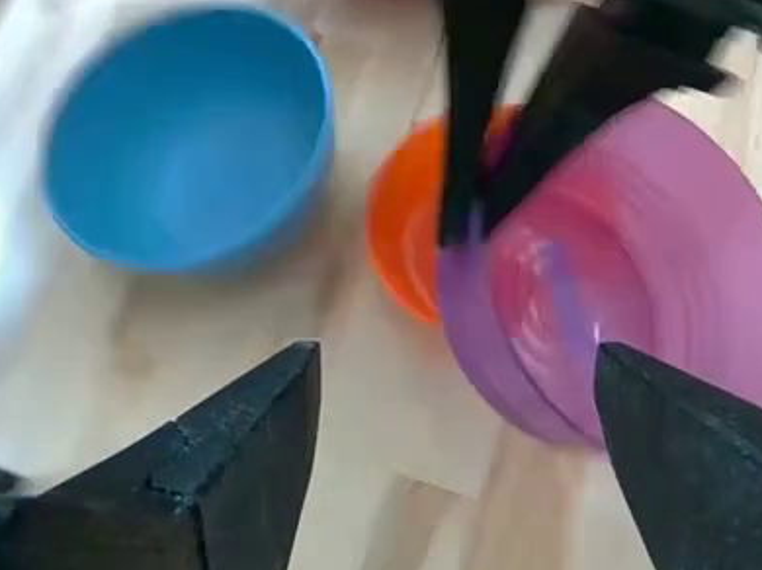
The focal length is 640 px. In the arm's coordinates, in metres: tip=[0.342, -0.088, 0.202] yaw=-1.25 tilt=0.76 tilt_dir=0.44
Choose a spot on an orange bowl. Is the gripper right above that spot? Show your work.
Orange bowl: pixel (401, 239)
Spot straight below the gripper: (476, 471)
Offset right in the image ≈ -0.034 m
Offset up in the image ≈ 0.117 m
Image right, in the arm's axes = (cos(yaw), sin(yaw)) = (cos(-1.25), sin(-1.25)) = (0.315, -0.949)
Image up, in the arm's axes = (-sin(yaw), cos(yaw)) = (0.949, 0.315)
Move = offset right × image right + offset up × image up = -0.034 × (0.315, -0.949) + 0.117 × (0.949, 0.315) = (0.100, 0.069) m
New position = tip + move = (0.342, -0.088) + (0.100, 0.069) = (0.442, -0.019) m
Distance to move = √(0.100² + 0.069²) = 0.121 m
Lined up (within 0.02 m)? 0.121 ≥ 0.02, so no
